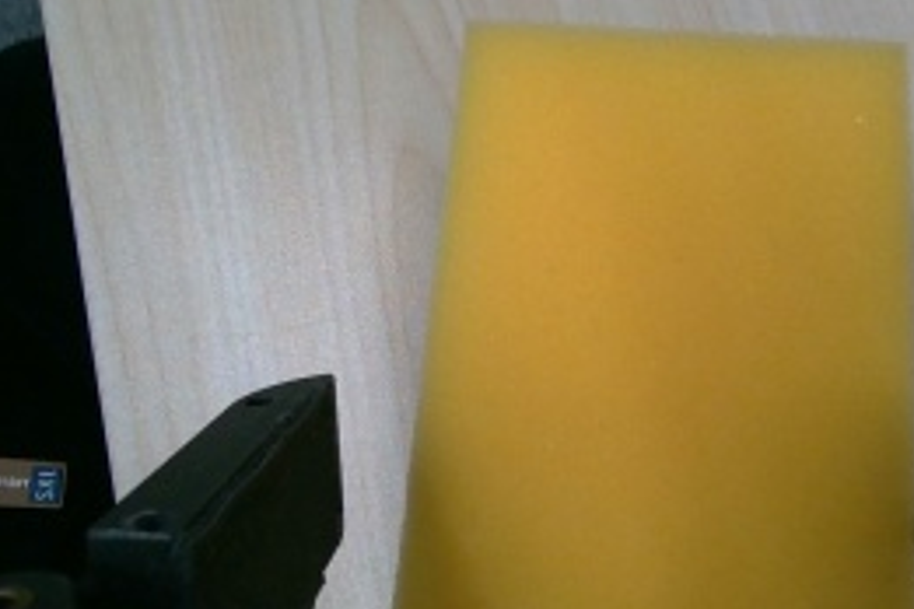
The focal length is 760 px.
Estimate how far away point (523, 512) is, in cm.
10.4
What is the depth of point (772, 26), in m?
0.158
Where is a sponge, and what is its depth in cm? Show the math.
Position in the image: (663, 376)
Endpoints: (421, 402), (912, 402)
Size in the image = 912 - 421 = 491 px
Actual size ≈ 6.5 cm
Depth = focal length · actual size / size in the image = 760 · 6.5 / 491 = 10.1 cm
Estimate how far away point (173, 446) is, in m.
0.140
